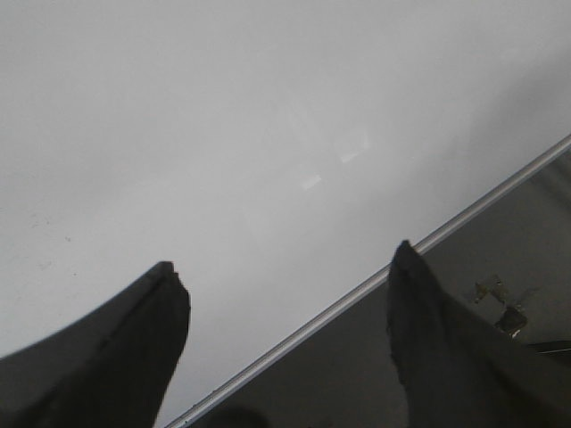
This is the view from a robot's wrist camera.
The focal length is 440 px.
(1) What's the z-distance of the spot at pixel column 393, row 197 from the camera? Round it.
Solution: 42 centimeters
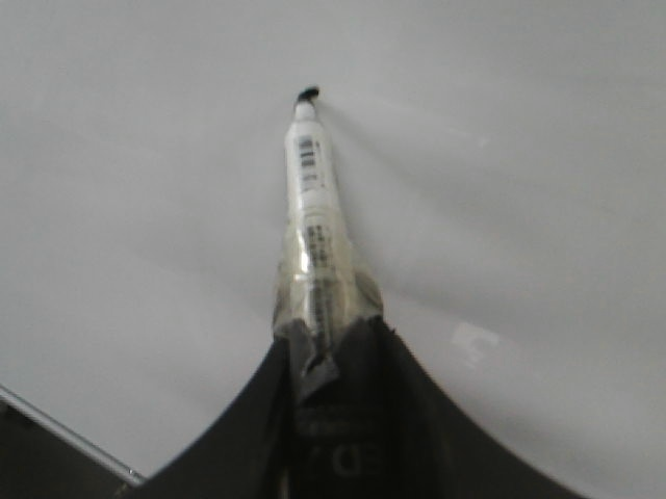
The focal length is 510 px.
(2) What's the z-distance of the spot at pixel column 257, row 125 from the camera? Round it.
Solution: 19 centimeters
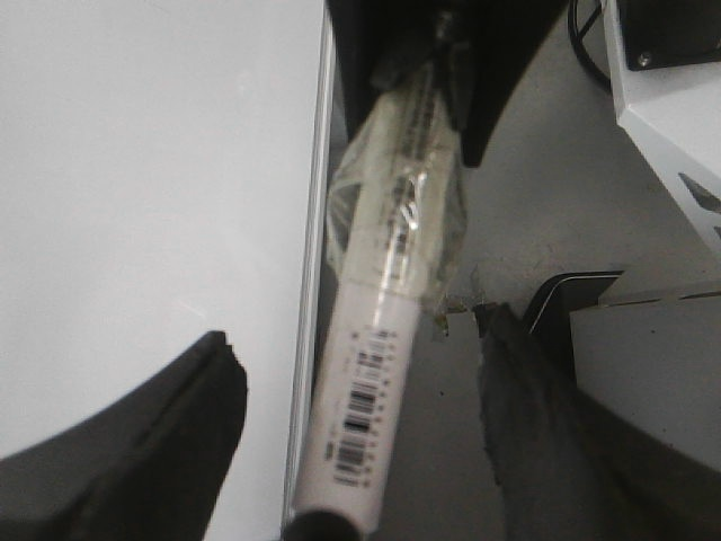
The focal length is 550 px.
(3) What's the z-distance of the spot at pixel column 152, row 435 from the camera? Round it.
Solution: 8 centimeters
